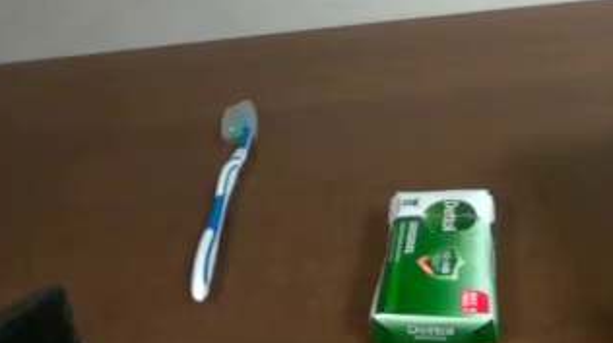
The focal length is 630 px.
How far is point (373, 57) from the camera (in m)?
0.56
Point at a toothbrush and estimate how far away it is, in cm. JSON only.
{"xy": [239, 123], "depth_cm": 46.4}
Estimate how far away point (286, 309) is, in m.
0.32
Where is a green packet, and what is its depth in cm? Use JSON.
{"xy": [433, 307], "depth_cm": 27.8}
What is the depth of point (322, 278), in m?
0.34
